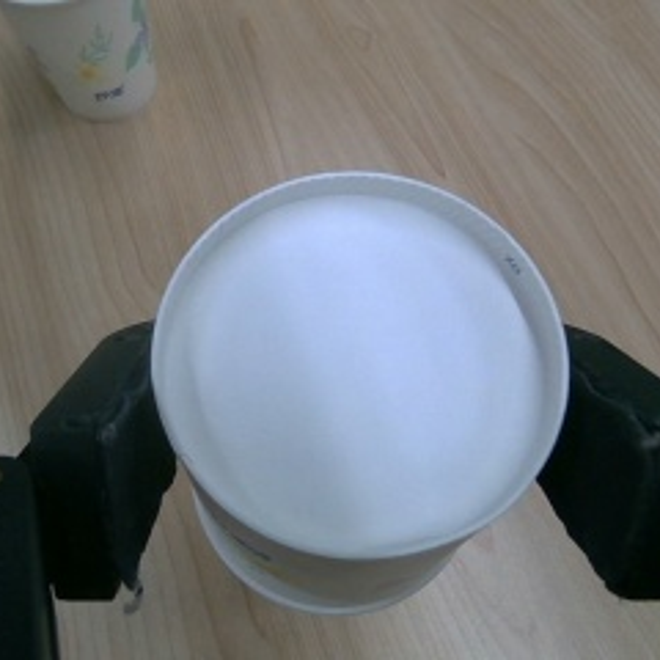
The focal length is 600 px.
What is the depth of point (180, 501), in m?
0.24
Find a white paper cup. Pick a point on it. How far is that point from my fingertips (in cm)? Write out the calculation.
Where the fingertips would meet: at (345, 364), depth ~ 11.2 cm
White paper cup: at (361, 347), depth ~ 8.2 cm
Forward = object depth - fingertip depth = 8.2 - 11.2 = -3.0 cm
Right of the fingertips ~ 0.0 cm
Down from the fingertips ~ -0.4 cm
Distance = sqrt(forward**2 + right**2 + down**2) = sqrt((-3.0)**2 + 0.0**2 + (-0.4)**2) = 3.0 cm
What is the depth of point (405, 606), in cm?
22.7
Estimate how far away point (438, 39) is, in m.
0.33
